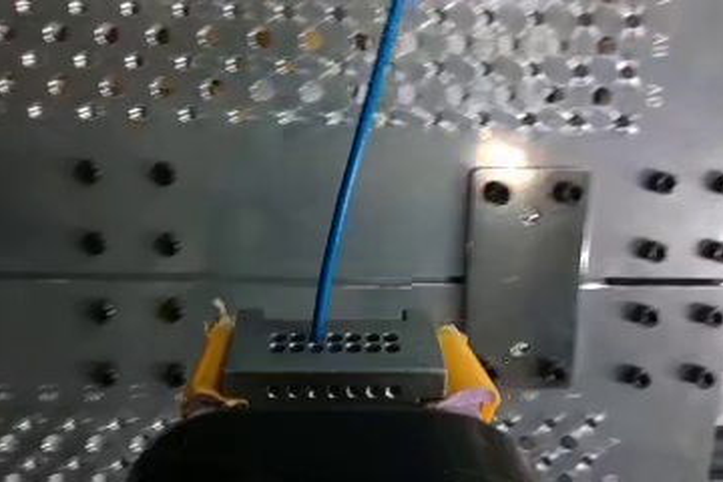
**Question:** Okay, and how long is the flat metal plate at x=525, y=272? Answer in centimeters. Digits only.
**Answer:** 9.9

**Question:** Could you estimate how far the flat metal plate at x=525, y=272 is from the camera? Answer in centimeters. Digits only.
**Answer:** 26.3

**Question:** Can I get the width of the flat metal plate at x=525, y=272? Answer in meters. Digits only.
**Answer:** 0.051

